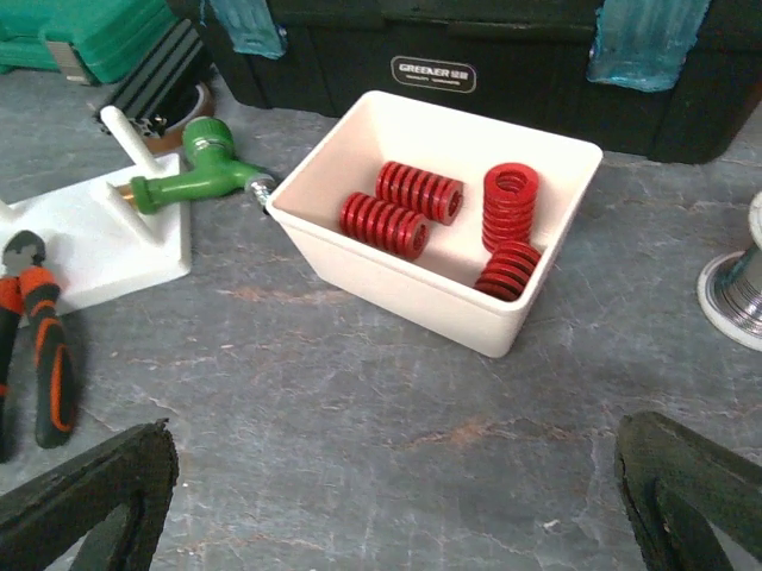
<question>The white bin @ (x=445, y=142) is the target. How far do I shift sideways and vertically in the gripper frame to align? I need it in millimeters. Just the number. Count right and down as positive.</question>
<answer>[36, -23]</answer>
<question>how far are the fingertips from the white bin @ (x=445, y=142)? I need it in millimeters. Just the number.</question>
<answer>222</answer>
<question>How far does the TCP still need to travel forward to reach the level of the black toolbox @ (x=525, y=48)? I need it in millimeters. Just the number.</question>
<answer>236</answer>
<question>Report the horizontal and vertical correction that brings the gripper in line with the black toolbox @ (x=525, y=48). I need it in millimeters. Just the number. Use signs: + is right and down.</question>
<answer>[82, -75]</answer>
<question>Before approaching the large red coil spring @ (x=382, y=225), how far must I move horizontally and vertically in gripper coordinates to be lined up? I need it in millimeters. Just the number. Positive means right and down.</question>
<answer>[-2, 22]</answer>
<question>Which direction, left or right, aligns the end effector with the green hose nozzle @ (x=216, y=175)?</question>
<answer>left</answer>
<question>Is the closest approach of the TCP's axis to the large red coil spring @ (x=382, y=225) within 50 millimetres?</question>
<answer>Yep.</answer>
